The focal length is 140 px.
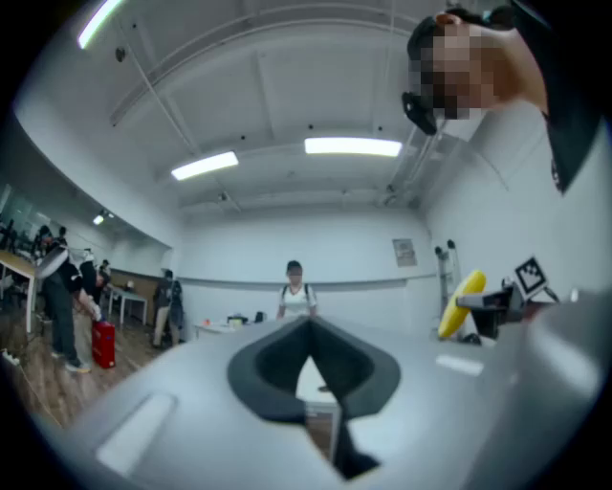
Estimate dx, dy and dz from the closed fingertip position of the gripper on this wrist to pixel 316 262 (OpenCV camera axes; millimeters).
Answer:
(167, 271, 2516)

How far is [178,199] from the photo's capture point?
2903 millimetres

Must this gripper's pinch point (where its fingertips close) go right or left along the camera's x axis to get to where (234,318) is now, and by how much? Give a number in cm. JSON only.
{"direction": "left", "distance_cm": 116.2}

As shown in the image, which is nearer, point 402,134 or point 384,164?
point 402,134

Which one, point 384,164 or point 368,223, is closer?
point 384,164

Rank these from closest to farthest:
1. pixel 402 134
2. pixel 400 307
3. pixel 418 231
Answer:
pixel 402 134, pixel 400 307, pixel 418 231

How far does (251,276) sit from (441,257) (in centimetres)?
381.4

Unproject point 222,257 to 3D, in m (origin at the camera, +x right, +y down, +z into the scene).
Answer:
(-1.818, 0.275, 2.818)

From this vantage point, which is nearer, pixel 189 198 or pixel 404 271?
pixel 404 271

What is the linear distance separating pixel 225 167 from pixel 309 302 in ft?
9.135

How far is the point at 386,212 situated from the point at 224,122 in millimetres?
3481

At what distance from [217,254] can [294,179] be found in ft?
7.455

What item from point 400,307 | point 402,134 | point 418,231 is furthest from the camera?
point 418,231

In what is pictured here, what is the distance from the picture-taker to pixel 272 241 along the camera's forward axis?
9.330 ft

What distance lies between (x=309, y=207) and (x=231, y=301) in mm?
2531

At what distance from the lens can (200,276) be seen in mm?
2714

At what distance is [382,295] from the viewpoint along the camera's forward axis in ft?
7.839

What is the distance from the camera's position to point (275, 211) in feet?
10.138

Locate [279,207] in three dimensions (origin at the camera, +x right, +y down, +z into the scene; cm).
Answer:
(-61.9, -84.6, 312.8)

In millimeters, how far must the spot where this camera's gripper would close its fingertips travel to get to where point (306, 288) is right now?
1502

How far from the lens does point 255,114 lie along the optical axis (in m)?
1.609

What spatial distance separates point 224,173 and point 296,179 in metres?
1.473

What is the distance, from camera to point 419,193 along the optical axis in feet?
8.577

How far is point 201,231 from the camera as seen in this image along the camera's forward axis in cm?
312.7

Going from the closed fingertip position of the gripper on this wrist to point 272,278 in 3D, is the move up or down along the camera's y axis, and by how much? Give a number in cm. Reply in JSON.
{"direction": "down", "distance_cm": 55.7}

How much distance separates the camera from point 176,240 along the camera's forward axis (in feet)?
9.543

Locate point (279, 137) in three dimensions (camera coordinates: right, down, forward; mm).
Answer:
(-440, -1711, 1958)
